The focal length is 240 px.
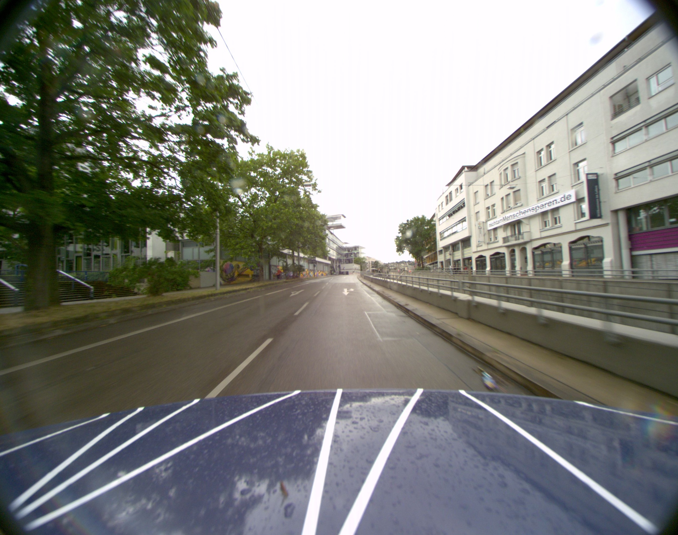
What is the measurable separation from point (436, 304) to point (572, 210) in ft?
82.5

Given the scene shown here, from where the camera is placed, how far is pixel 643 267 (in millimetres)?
18693

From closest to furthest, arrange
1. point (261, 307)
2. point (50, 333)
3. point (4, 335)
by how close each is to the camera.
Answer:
1. point (4, 335)
2. point (50, 333)
3. point (261, 307)

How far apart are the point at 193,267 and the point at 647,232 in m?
42.5

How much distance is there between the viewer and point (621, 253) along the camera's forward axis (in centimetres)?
1965

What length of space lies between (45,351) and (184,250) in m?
26.6

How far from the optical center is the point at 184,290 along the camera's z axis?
23.3 metres

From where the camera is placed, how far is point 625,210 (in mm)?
19350

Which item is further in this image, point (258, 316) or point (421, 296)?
point (421, 296)

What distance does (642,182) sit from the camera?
19.7 metres

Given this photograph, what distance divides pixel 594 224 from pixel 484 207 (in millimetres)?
16756

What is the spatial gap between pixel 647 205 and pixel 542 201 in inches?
346

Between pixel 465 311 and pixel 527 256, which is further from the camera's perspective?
pixel 527 256

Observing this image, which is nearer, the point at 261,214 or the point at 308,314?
the point at 308,314

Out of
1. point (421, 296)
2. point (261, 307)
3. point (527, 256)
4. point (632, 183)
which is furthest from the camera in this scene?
point (527, 256)

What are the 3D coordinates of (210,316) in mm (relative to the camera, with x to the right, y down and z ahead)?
(-4999, 1797, 9165)

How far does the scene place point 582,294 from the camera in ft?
36.5

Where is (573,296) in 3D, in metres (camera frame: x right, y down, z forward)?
(11.35, 1.28, 11.60)

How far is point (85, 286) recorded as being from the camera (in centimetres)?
1845

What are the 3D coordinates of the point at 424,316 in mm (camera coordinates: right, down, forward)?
(2650, 1460, 7469)

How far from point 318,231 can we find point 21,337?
31.3 metres

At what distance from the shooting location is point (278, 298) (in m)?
14.6

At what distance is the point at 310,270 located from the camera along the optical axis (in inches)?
2304
